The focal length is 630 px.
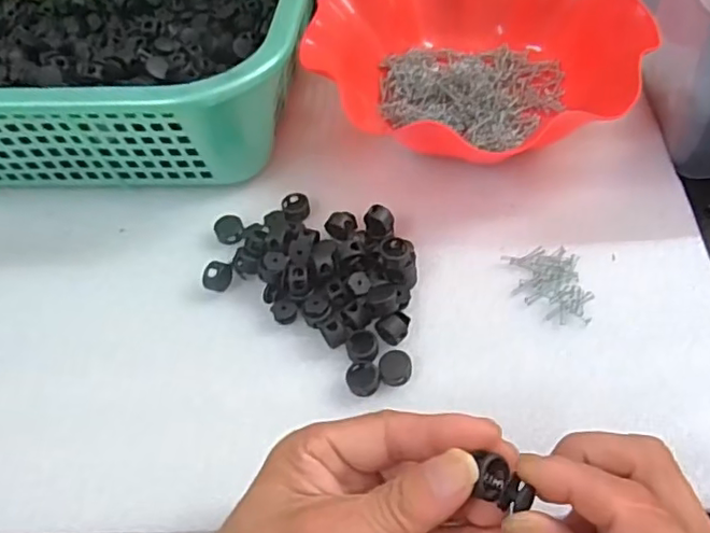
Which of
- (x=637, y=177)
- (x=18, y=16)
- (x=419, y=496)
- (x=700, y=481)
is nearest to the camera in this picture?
(x=419, y=496)

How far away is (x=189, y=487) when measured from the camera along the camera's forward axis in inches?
12.73

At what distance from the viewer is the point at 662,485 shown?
217 millimetres

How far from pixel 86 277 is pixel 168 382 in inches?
3.74

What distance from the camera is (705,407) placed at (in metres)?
0.301

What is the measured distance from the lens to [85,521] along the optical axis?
32.0 centimetres

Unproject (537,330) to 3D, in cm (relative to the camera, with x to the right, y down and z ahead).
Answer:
(10.2, 3.5, 34.2)

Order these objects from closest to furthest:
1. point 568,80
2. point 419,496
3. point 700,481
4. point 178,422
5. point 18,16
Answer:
point 419,496 < point 700,481 < point 178,422 < point 568,80 < point 18,16

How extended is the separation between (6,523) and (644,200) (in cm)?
38.8

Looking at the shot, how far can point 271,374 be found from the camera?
35.2 centimetres

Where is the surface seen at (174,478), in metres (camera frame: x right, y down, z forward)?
(-0.086, 0.103, 0.327)

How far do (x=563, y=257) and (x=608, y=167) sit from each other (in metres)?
0.086

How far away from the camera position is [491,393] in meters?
0.328

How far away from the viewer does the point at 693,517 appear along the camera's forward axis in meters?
0.211

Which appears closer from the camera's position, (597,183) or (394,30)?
(597,183)

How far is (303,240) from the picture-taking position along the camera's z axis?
37.6 cm

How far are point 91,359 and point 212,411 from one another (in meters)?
0.080

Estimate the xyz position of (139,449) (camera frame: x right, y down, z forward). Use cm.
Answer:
(-10.7, 9.1, 33.8)

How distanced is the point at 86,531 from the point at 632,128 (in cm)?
39.8

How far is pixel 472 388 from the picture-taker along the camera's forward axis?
0.331m

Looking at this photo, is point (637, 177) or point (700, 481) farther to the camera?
point (637, 177)

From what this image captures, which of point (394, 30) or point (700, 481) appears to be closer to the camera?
point (700, 481)

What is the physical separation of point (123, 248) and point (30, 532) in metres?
0.163
